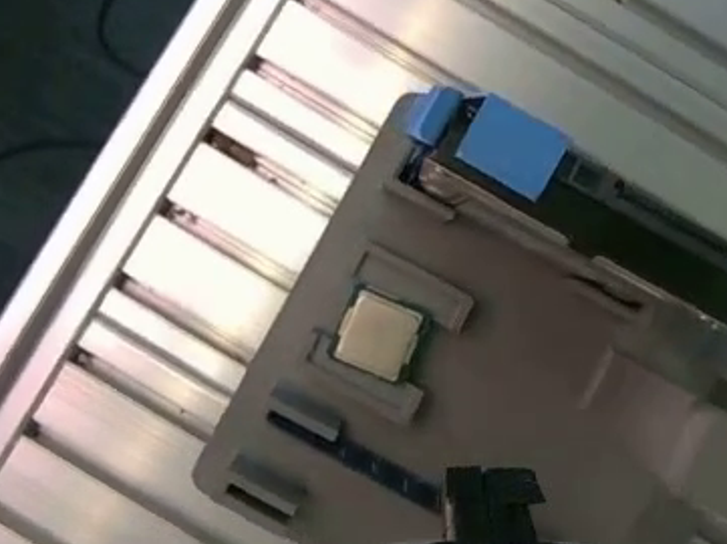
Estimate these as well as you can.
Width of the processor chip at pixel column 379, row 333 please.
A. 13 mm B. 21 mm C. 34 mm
C. 34 mm
